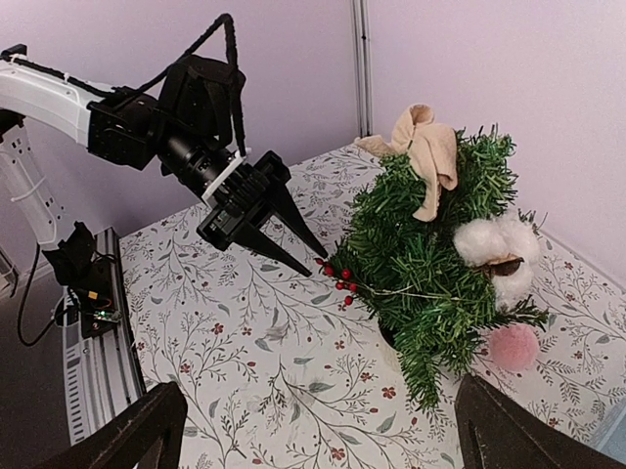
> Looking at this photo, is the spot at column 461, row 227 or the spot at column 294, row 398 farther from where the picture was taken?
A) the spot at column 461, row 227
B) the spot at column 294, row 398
B
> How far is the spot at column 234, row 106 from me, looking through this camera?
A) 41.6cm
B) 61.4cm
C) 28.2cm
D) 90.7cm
C
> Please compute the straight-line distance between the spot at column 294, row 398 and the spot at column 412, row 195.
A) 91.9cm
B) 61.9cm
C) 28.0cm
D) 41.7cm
C
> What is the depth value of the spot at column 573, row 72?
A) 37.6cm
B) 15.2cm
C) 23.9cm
A
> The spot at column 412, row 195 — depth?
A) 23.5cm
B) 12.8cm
A
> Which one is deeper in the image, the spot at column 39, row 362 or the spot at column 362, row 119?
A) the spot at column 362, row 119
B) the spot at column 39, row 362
A
